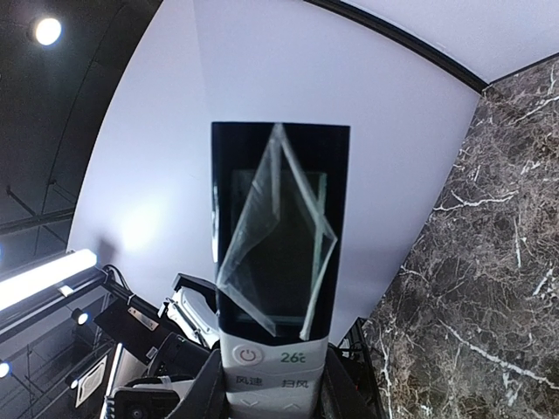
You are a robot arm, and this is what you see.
What's the depth of the point at column 427, row 299 in this frame? (Unit: centimetres) Reply in plain English. Answer: Close to 49 cm.
Compute the depth of the point at column 487, row 401 in camera coordinates. (Unit: centimetres) Reply in plain English. Answer: Its depth is about 23 cm.
The point at column 210, row 322 — depth? (Unit: centimetres) Reply in plain English. Answer: Approximately 42 cm.
Could you check which is nearer to the camera, the point at column 67, row 97 or the point at column 168, row 216? Reply in plain English. Answer: Going with the point at column 168, row 216.
